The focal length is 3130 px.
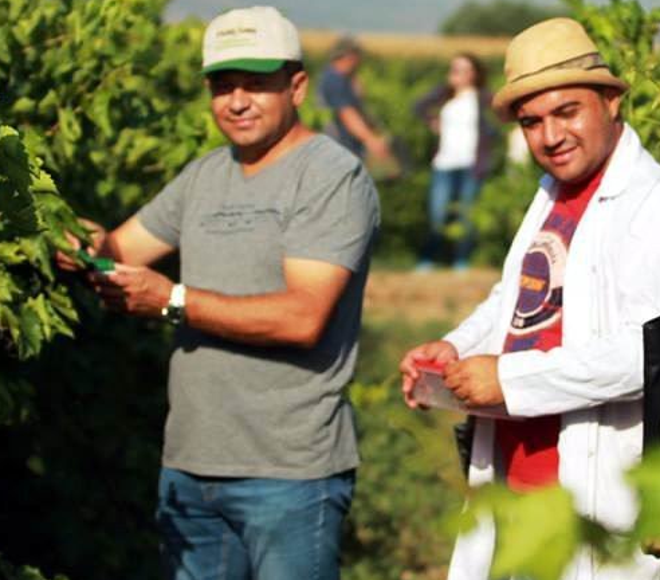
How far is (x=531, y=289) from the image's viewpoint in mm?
6317

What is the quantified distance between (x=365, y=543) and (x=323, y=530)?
4.98m

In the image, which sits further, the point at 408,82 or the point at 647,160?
the point at 408,82

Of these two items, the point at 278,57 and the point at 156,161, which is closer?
the point at 278,57

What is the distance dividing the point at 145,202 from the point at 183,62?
4.28ft

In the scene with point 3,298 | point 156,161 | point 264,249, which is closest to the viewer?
point 3,298

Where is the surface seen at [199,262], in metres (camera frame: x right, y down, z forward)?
(-0.29, -0.06, 6.94)

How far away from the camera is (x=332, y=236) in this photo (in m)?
6.69

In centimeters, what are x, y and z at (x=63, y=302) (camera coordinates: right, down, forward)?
(-56, 3, 655)

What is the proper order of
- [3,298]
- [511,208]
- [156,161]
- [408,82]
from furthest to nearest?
1. [408,82]
2. [511,208]
3. [156,161]
4. [3,298]

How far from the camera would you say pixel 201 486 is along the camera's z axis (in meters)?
6.87

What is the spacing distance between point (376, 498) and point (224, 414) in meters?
5.86

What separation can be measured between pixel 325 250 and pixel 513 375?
80 centimetres

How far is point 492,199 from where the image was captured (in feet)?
78.1

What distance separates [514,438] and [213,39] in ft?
4.09

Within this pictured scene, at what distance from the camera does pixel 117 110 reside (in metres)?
8.28

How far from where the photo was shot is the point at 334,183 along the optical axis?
22.2 feet

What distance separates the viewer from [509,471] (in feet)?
21.0

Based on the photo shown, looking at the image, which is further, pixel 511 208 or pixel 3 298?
pixel 511 208

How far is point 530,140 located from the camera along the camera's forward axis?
6.33 meters

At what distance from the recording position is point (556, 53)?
6251 millimetres

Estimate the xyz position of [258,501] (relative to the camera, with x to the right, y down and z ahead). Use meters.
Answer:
(-0.15, 0.45, 6.71)

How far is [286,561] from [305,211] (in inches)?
29.6
